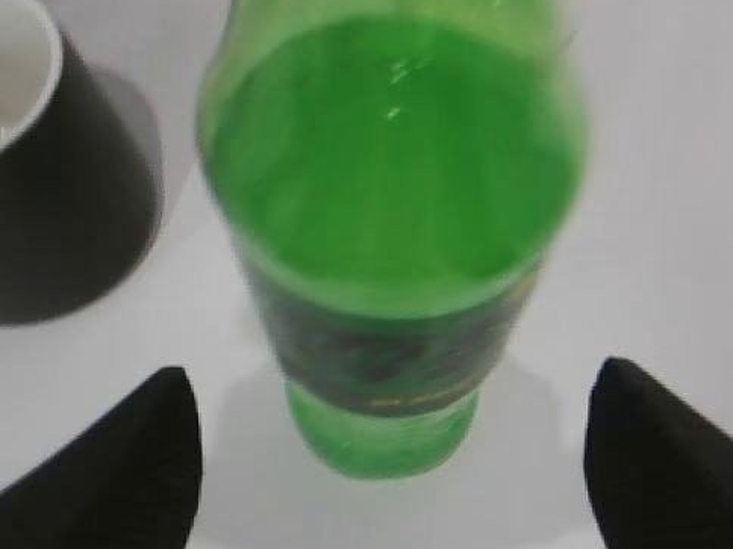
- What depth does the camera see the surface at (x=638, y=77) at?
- approx. 29.7 cm
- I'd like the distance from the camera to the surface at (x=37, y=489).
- approx. 8.4 cm
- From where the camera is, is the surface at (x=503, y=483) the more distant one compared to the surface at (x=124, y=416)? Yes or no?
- yes
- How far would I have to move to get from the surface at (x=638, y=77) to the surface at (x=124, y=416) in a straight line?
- approx. 26.1 cm
